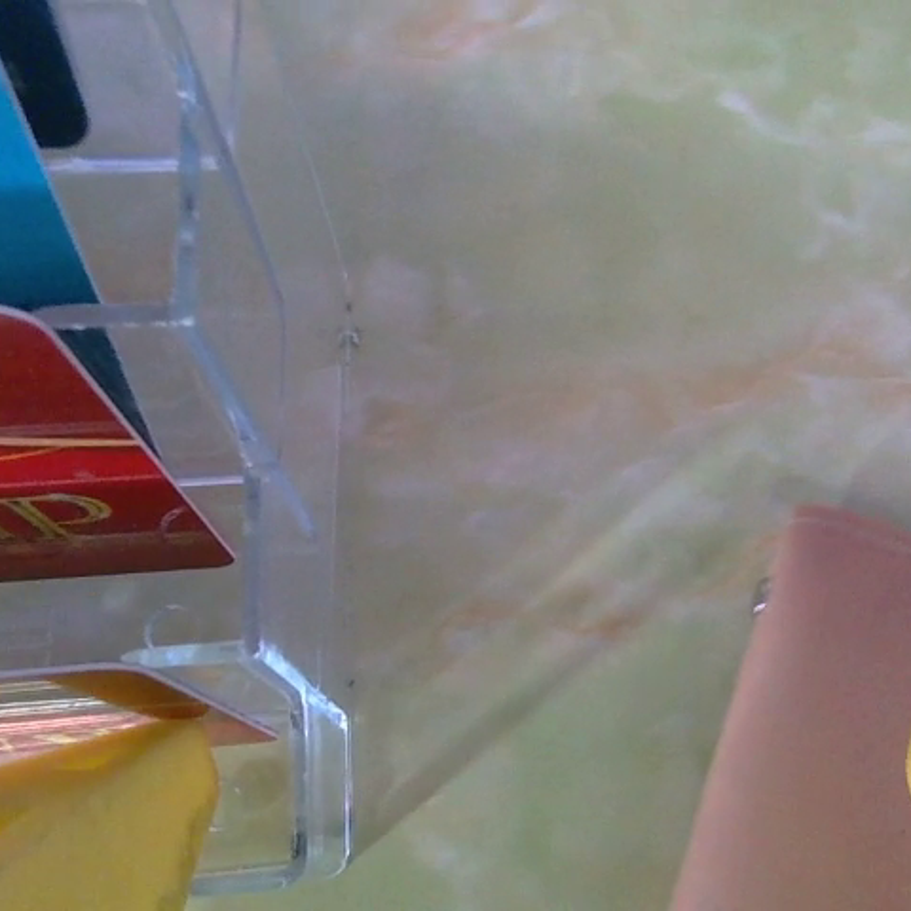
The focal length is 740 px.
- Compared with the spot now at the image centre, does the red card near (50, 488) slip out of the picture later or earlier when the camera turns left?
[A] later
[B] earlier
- [A]
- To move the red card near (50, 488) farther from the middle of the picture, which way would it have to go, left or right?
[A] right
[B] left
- [B]
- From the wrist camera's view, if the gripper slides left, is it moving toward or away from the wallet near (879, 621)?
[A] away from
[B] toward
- [A]
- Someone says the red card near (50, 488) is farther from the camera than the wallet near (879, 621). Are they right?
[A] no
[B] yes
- [A]
